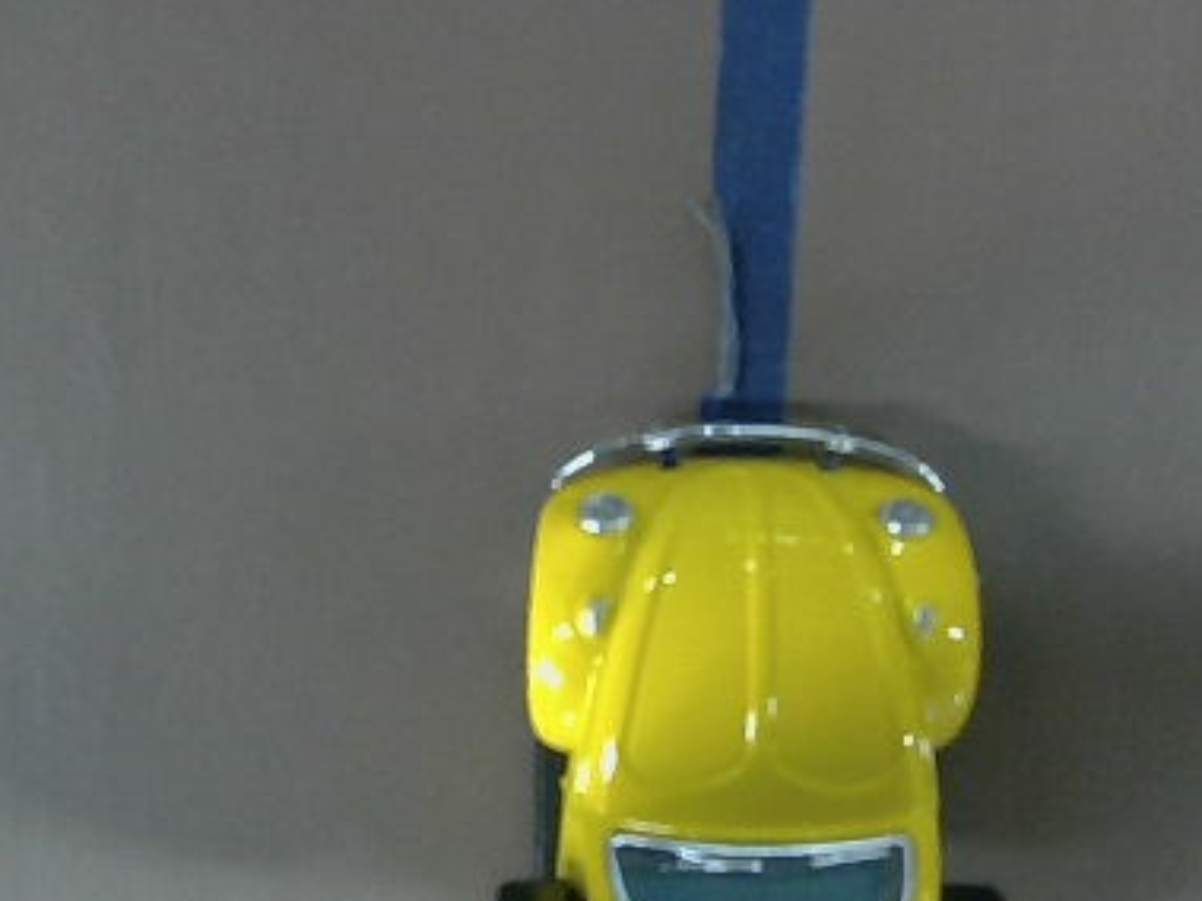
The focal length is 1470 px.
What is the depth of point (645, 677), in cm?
14.2
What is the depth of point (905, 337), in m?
0.169
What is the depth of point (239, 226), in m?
0.165
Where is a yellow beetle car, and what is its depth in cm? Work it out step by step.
Position in the image: (756, 632)
Edges: (559, 813), (937, 813)
Apparent size = 937 - 559 = 378 px
Real size ≈ 3.6 cm
Depth = focal length × real size / apparent size = 1470 × 3.6 / 378 = 14.0 cm
